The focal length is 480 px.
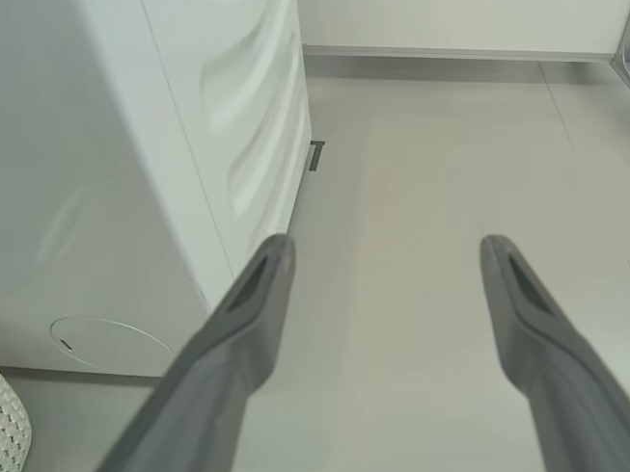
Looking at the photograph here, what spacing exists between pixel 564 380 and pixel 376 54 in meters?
0.89

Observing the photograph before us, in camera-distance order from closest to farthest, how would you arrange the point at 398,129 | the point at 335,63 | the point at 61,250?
the point at 61,250 → the point at 398,129 → the point at 335,63

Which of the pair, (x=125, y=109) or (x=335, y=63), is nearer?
(x=125, y=109)

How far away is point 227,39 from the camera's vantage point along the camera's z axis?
0.37 m

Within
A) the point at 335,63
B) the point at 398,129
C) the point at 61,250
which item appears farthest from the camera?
the point at 335,63

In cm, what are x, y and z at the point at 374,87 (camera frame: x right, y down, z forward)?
(11.3, -28.5, 88.9)

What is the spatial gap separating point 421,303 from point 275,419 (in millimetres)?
202

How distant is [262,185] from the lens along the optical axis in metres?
0.49

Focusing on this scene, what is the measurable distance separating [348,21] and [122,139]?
68.6 cm

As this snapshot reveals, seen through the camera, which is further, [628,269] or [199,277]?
[628,269]

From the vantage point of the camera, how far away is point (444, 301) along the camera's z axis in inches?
21.75

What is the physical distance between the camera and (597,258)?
57.5cm

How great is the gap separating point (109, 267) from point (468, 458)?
34.8 cm

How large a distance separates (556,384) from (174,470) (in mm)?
56

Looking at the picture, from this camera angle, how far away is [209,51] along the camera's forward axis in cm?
34.3

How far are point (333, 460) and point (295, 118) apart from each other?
1.324ft

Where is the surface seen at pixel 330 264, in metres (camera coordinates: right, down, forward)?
(0.020, 0.036, 0.605)

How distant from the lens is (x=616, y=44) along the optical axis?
0.80m

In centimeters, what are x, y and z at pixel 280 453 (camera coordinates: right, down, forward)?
(-3.1, 20.0, 45.6)

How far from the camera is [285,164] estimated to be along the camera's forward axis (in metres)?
0.59

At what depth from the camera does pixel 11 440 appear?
44.2 cm

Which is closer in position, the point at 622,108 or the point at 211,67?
the point at 211,67

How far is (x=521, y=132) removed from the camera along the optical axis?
76.5 cm
